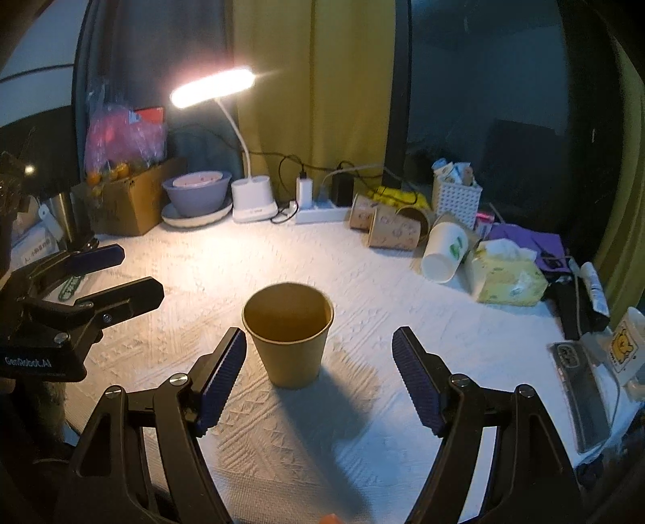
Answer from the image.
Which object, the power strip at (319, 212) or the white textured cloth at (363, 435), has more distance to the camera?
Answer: The power strip.
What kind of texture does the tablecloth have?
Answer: Raised, woven-looking geometric patterns
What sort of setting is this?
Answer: It is a dim indoor space with curtains, where a table is lit by a small lamp.
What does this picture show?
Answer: A brown paper cup stands upright between dark robot grippers on a cloth-covered table, with a lit lamp, more cups, a tissue pack, a phone and other household items around it.
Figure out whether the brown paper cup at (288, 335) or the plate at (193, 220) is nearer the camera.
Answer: The brown paper cup.
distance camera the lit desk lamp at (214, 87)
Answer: 12.0 inches.
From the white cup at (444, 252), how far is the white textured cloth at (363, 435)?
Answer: 10.1 inches.
